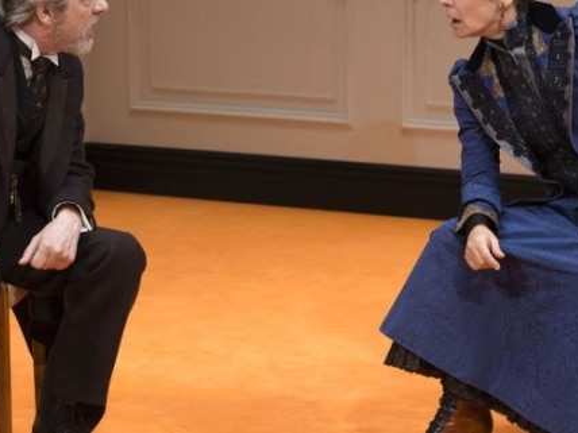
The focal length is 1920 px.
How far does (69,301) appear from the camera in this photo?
367cm

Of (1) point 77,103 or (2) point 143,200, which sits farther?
(2) point 143,200

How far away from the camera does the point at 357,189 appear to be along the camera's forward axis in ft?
24.7

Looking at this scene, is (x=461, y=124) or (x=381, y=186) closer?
(x=461, y=124)

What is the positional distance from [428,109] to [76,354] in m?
3.85

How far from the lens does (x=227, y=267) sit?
629cm

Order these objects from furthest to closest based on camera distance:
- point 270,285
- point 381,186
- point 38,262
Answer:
point 381,186 > point 270,285 > point 38,262

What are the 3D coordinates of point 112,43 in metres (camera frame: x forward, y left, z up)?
(7.98, 0.73, 0.72)

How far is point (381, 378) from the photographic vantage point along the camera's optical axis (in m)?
4.76

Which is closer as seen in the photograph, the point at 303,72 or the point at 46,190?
the point at 46,190

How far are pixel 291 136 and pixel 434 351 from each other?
400 cm

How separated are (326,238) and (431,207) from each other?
2.06ft

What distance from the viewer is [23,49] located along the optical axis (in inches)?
146

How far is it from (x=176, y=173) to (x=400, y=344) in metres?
4.21

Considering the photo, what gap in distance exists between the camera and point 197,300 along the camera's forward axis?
5.77 meters

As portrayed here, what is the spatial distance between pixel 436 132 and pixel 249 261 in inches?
48.8

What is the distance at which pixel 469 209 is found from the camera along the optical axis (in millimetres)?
3740

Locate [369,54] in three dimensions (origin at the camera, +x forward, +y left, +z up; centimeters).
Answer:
(743, -31, 63)

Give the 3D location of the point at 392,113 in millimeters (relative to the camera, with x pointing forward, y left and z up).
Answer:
(7437, -401, 399)

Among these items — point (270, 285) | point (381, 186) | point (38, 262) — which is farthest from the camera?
point (381, 186)

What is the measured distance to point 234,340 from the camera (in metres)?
5.19

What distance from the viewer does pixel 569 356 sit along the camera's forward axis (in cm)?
359

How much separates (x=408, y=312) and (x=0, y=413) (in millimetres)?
834
